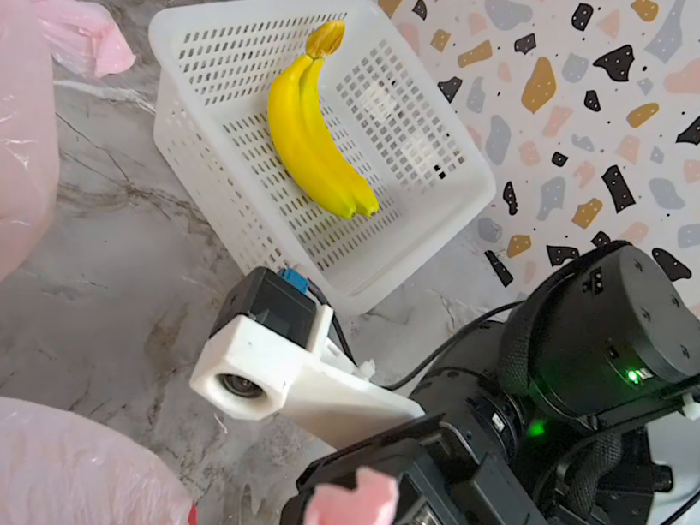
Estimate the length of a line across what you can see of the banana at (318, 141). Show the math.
Physical size ≈ 15.4 cm
Edge pixels: (302, 54), (332, 213)
Size in the image = sqrt((332 - 302)^2 + (213 - 54)^2) = 162 px
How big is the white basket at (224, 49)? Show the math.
Physical size ≈ 26.5 cm
Edge pixels: (218, 3), (407, 276)
Size in the image = sqrt((407 - 218)^2 + (276 - 3)^2) = 332 px
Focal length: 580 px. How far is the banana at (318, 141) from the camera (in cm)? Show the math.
Depth = focal length * physical size / size in the image = 580 * 15.4 / 162 = 55.1 cm
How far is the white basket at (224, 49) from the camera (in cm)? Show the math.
Depth = focal length * physical size / size in the image = 580 * 26.5 / 332 = 46.3 cm
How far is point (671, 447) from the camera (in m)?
0.27
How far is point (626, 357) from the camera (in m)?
0.22
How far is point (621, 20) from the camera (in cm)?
67.3
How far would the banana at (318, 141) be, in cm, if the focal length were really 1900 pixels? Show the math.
Depth = focal length * physical size / size in the image = 1900 * 15.4 / 162 = 180.6 cm
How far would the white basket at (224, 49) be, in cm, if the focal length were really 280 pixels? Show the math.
Depth = focal length * physical size / size in the image = 280 * 26.5 / 332 = 22.3 cm
